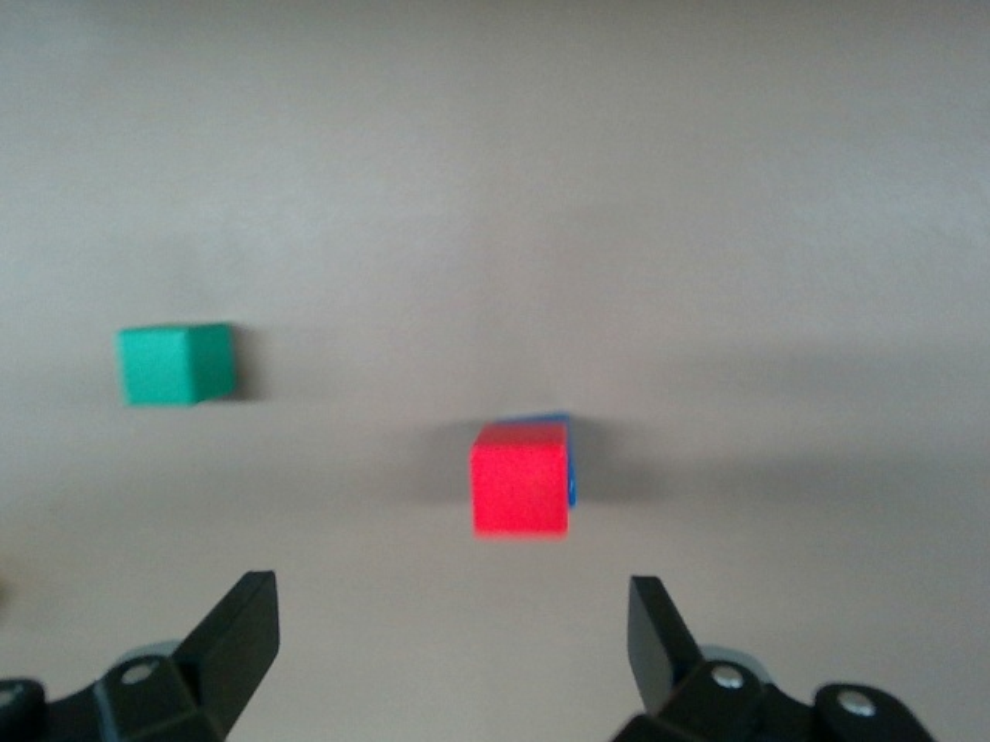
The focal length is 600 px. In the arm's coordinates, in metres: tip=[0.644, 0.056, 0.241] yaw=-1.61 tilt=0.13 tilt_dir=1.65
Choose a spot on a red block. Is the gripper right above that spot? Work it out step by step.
Red block: at (517, 459)
Spot straight below the gripper: (515, 444)
Error right in the image ≈ 0.001 m
Error up in the image ≈ -0.007 m
Image right, in the arm's axes = (cos(yaw), sin(yaw)) = (cos(-1.61), sin(-1.61)) = (-0.039, -0.999)
Image up, in the arm's axes = (-sin(yaw), cos(yaw)) = (0.999, -0.039)
Move = error right × image right + error up × image up = 0.001 × (-0.039, -0.999) + (-0.007) × (0.999, -0.039) = (-0.007, -0.001) m
Target = tip + move = (0.644, 0.056) + (-0.007, -0.001) = (0.637, 0.055) m
Length of the move = √((-0.007)² + (-0.001)²) = 0.007 m
Lined up (within 0.02 m)? 0.007 < 0.02, so yes
